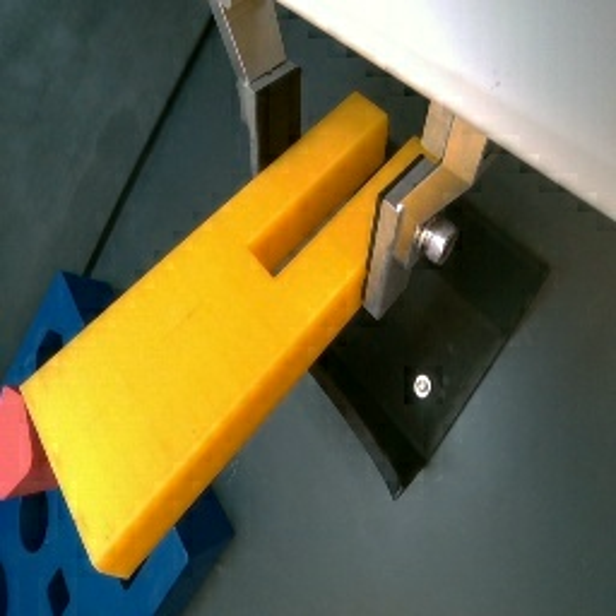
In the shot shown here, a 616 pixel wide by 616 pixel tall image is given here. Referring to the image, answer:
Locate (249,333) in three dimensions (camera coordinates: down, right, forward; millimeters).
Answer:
(6, -17, 127)

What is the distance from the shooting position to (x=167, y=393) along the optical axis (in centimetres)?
11.7

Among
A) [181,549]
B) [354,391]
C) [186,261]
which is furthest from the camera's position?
[181,549]

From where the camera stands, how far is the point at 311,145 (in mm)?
164

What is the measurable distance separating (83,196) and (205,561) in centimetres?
28.1

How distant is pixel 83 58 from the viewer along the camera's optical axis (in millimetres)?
333

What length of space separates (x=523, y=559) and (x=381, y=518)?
0.078m

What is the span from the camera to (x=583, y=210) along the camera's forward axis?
0.207 m

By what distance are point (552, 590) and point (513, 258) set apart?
0.131 metres

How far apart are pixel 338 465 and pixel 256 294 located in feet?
0.496

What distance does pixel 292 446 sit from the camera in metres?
0.269

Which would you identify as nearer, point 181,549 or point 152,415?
point 152,415

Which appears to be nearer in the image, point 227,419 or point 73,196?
point 227,419

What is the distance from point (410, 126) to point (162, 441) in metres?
0.223

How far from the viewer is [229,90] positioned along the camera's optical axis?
1.097 feet

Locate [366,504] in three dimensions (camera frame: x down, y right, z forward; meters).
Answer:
(0.093, 0.043, 0.242)

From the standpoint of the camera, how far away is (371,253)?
0.131 meters

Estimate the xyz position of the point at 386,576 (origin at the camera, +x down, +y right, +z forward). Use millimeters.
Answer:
(123, 53, 231)

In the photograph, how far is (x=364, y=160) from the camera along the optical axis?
0.172 metres

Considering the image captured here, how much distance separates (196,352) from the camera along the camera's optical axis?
124 mm

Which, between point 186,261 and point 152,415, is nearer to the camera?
point 152,415

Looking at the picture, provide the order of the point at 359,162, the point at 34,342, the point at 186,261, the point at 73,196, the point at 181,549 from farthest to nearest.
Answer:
1. the point at 73,196
2. the point at 34,342
3. the point at 181,549
4. the point at 359,162
5. the point at 186,261

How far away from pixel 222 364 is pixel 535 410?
179 millimetres
